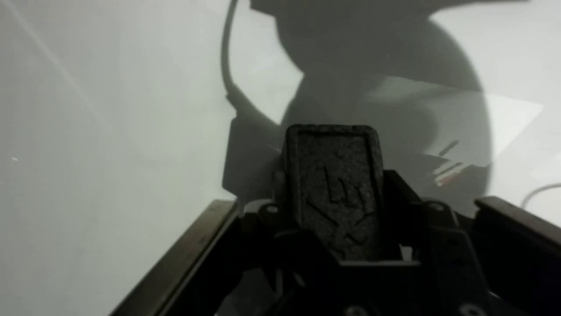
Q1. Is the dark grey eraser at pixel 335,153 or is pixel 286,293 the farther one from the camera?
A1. the dark grey eraser at pixel 335,153

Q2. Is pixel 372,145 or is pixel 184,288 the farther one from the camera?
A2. pixel 372,145

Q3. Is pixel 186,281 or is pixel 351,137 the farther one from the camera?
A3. pixel 351,137

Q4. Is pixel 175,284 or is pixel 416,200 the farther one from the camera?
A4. pixel 416,200

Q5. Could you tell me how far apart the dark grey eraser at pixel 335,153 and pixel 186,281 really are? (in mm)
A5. 98 mm

